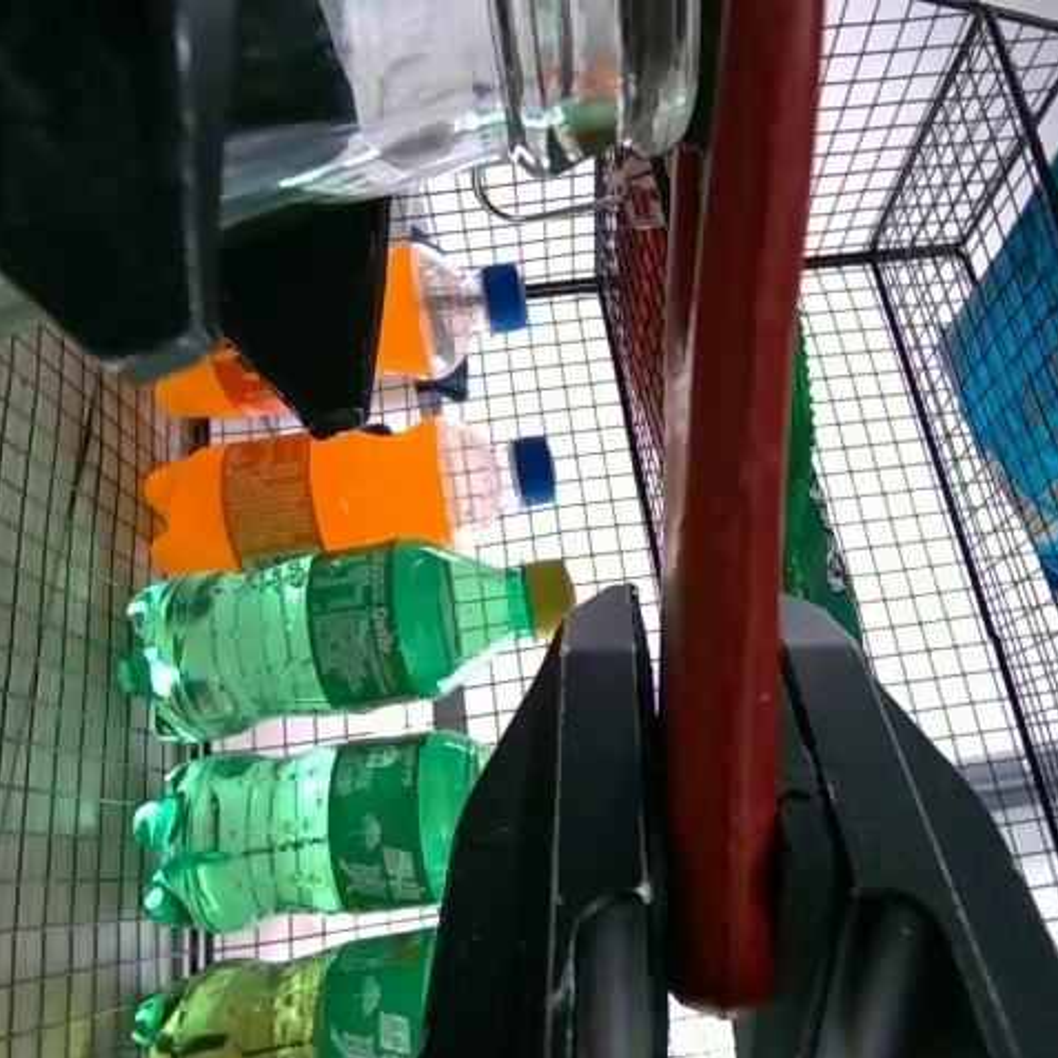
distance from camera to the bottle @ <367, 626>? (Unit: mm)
Around 312 millimetres

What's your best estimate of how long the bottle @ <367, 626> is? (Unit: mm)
Around 171 millimetres

